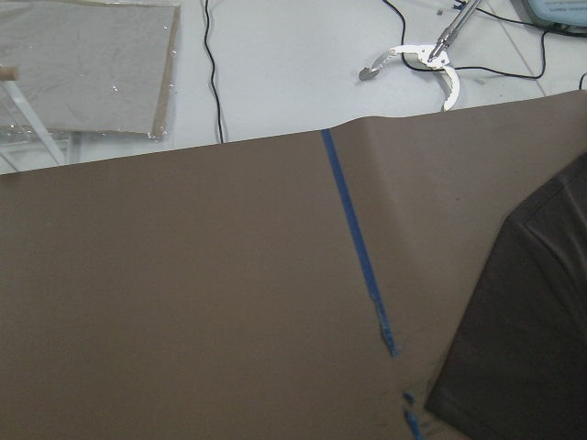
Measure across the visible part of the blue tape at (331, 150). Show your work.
Real size ≈ 25.4 cm
Edge pixels: (324, 130), (393, 355)
Size in pixels = √((393 − 324)² + (355 − 130)²) = 235 px
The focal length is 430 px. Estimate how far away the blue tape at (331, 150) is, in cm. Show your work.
Distance = focal length × real size / size in pixels = 430 × 25.4 / 235 = 46.5 cm
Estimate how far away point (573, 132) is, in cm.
51.7
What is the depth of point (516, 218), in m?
0.46
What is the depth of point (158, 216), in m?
0.43
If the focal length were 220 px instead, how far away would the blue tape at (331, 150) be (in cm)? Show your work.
Distance = focal length × real size / size in pixels = 220 × 25.4 / 235 = 23.8 cm
